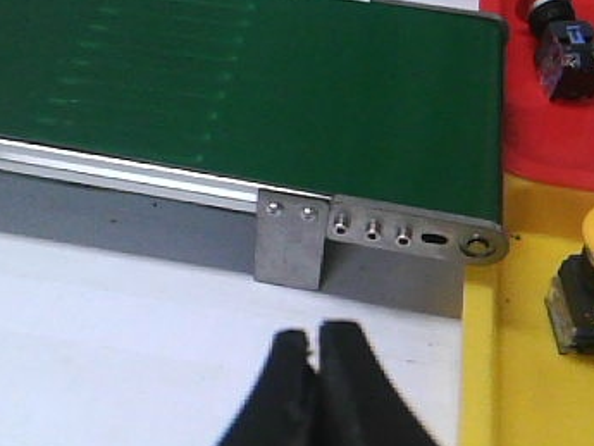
Q: how much further does the gripper need to advance to be level with the yellow-capped btn located at <593, 302>
A) 56 millimeters
B) 115 millimeters
C) 491 millimeters
D) 237 millimeters
A: D
Q: How far do the fingertips need to slide left or right to match up with the yellow-capped btn located at <593, 302>?
A) right: 122 millimeters
B) left: 122 millimeters
A: A
